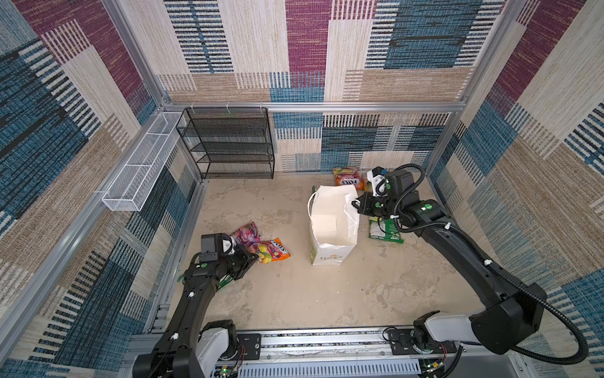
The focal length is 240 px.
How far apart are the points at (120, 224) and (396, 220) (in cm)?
80.4
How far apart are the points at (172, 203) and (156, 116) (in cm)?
35.5
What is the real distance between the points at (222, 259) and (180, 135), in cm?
51.4
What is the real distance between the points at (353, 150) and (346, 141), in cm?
7.5
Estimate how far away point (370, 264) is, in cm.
93.6
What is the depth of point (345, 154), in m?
1.211
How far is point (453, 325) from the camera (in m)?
0.559
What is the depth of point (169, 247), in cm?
99.0
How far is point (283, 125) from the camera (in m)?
1.070
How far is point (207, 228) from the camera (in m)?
1.035
